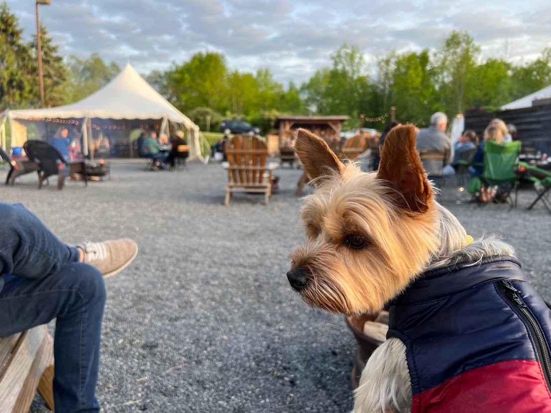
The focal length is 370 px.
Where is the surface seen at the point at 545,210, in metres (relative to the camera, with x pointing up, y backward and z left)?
(-0.09, -8.62, -6.25)

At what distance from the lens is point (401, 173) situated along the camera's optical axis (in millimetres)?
1518

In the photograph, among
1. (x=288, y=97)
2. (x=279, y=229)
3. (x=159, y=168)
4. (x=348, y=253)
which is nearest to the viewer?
(x=348, y=253)

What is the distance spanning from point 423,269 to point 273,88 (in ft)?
256

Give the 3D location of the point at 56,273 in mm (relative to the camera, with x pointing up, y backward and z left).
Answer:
(-345, -1920, 1126)

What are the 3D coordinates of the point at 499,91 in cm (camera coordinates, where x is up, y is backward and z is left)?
(1491, -4844, -2918)

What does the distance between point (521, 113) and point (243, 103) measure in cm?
5819

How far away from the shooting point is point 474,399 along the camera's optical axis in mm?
1209

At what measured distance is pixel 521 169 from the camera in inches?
317

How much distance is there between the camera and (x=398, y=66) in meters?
61.7

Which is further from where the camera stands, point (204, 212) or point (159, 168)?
point (159, 168)

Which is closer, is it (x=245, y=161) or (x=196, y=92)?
(x=245, y=161)

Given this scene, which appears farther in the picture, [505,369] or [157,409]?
[157,409]

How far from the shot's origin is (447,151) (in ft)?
30.9

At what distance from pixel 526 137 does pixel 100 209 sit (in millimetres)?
15582

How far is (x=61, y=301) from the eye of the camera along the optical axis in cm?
192

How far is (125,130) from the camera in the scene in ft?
103

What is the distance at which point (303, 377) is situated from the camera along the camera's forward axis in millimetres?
2752

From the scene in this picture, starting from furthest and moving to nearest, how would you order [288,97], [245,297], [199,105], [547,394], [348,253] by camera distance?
[288,97], [199,105], [245,297], [348,253], [547,394]

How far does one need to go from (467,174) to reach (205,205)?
7.51 m

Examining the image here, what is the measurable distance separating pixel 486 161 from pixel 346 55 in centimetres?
6367

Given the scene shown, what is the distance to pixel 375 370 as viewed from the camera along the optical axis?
159cm

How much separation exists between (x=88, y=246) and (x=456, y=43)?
59894 mm
